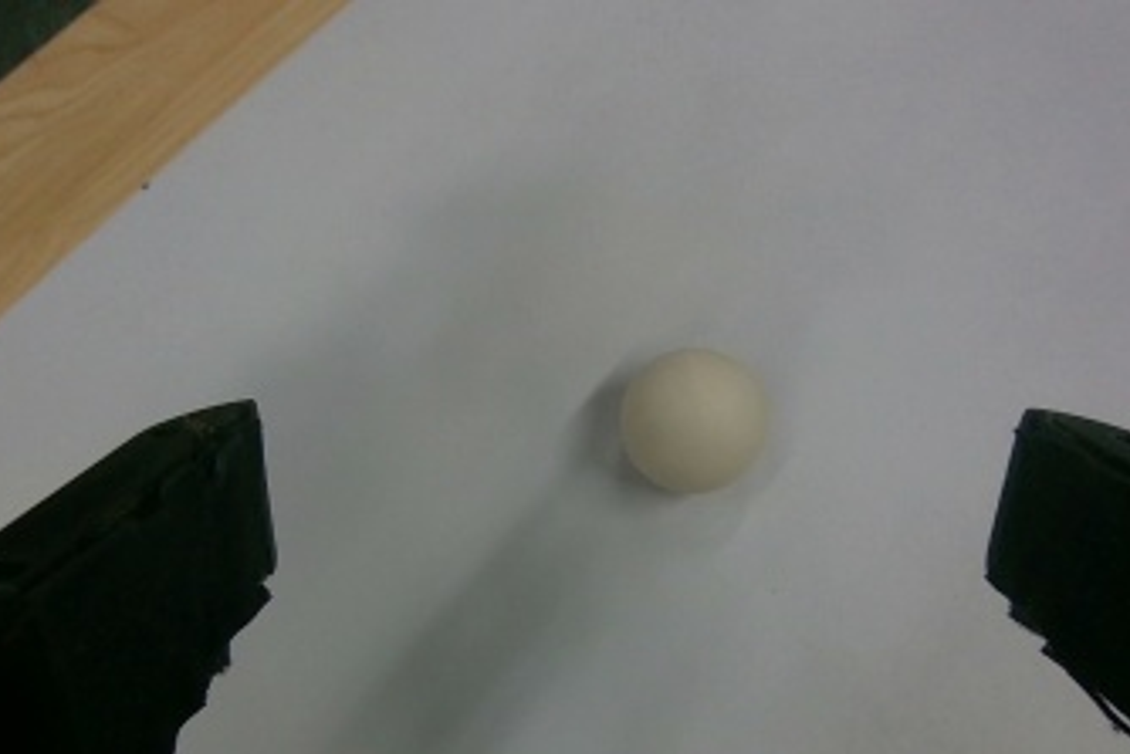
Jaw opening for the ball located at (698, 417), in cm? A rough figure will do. 4
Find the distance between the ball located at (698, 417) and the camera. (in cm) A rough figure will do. 19
